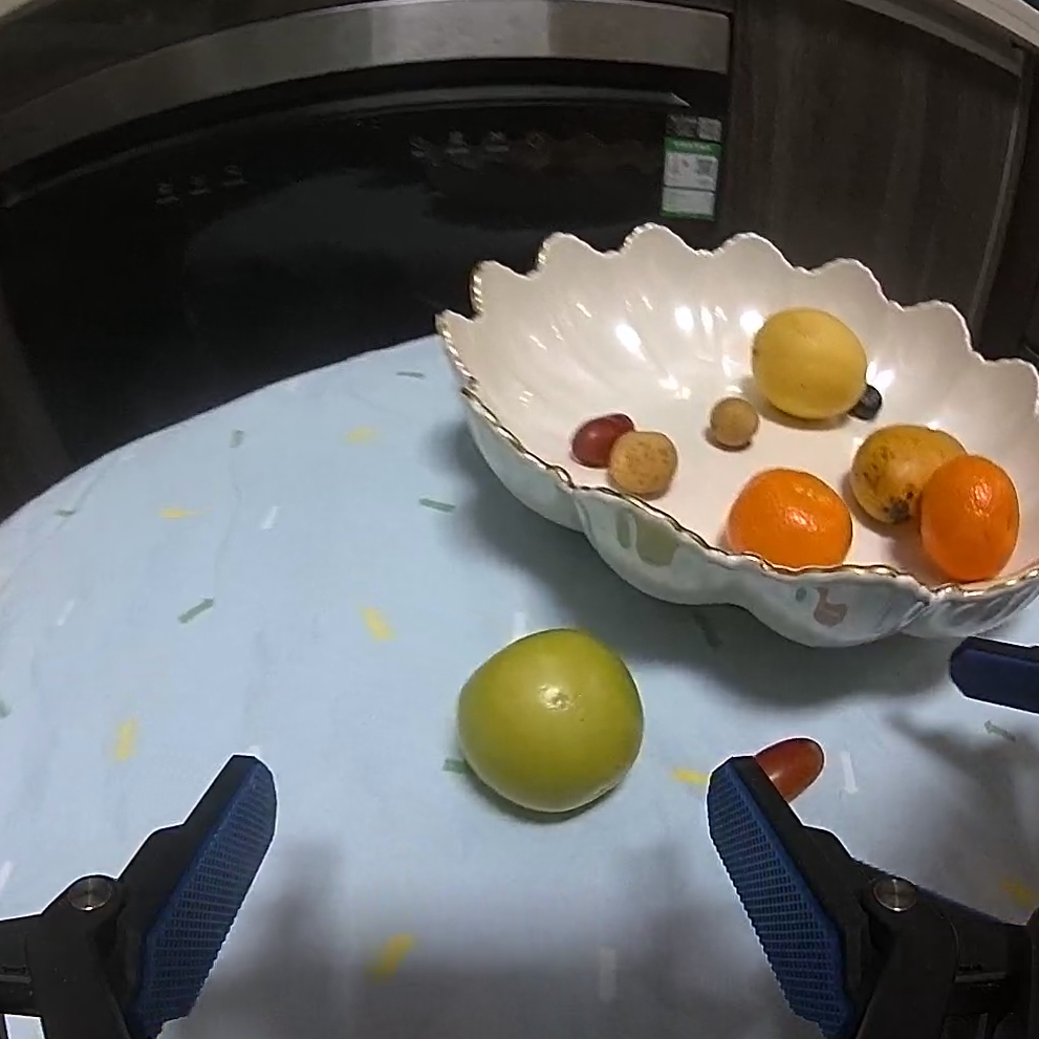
Question: Is the green fruit seen at [553, 713] skinnier than 9.5 cm?
Answer: yes

Question: Along the camera's depth axis, is the white bowl seen at [646, 330] farther or closer than the orange seen at [786, 519]?
Answer: farther

Question: To get the small red date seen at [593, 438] to the green fruit seen at [553, 713], which way does it have to go in the frame: down or up?
Answer: down

Question: Would moving the orange seen at [786, 519] left or right bring it to the horizontal centre of the image?
Answer: left

Question: To bring the orange seen at [786, 519] to the green fruit seen at [553, 713], is the motion to the right or to the left in the image?
Answer: left

